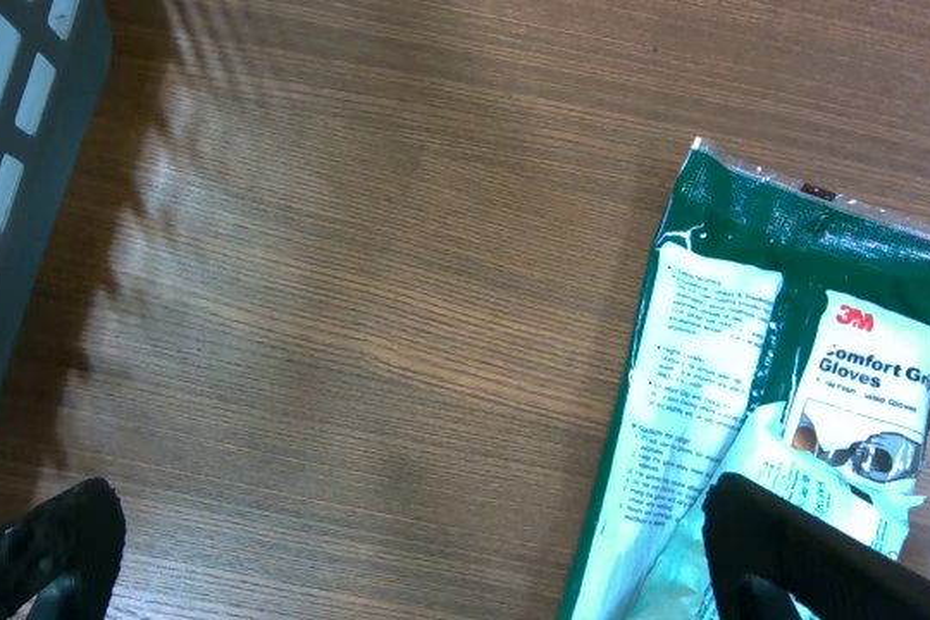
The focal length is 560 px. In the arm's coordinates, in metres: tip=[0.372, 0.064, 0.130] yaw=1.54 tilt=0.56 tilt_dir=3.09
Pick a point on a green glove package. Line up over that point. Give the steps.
Green glove package: pixel (798, 321)
Where the gripper would land: (407, 425)
Offset right in the image ≈ 0.162 m
Offset up in the image ≈ 0.046 m
Image right, in the arm's axes = (cos(yaw), sin(yaw)) = (cos(1.54), sin(1.54)) = (0.031, 1.000)
Image up, in the arm's axes = (-sin(yaw), cos(yaw)) = (-1.000, 0.031)
Move = offset right × image right + offset up × image up = 0.162 × (0.031, 1.000) + 0.046 × (-1.000, 0.031) = (-0.041, 0.163) m
New position = tip + move = (0.372, 0.064) + (-0.041, 0.163) = (0.331, 0.227) m
Length of the move = √((-0.041)² + 0.163²) = 0.168 m
Lined up before the move (within 0.02 m)? 0.168 ≥ 0.02, so no
